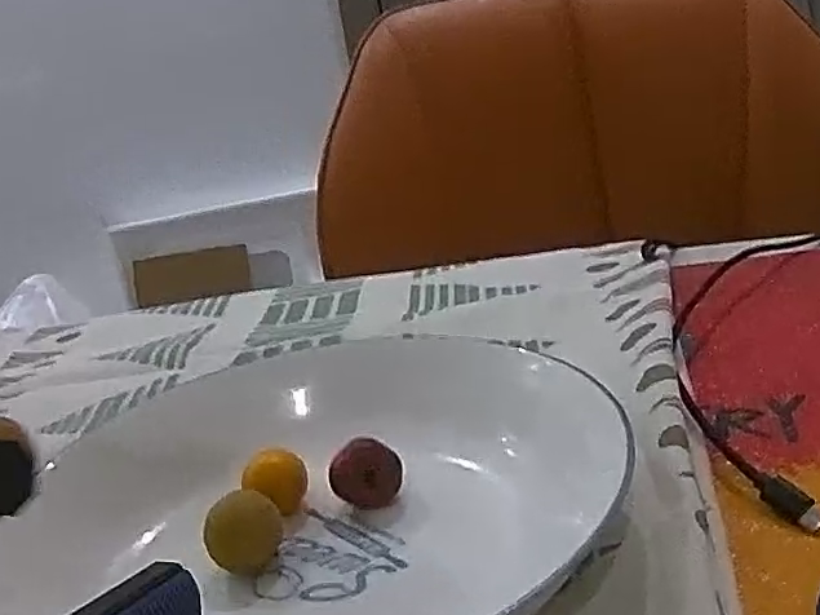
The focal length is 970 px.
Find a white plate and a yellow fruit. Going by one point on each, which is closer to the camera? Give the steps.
White plate: pixel (514, 447), depth ≈ 32.2 cm
Yellow fruit: pixel (242, 529), depth ≈ 29.2 cm
Depths: 29.2 < 32.2
Answer: yellow fruit
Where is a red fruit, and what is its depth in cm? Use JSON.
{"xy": [363, 477], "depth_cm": 31.5}
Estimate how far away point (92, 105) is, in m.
1.708
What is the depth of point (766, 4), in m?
0.776
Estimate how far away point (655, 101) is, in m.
0.801
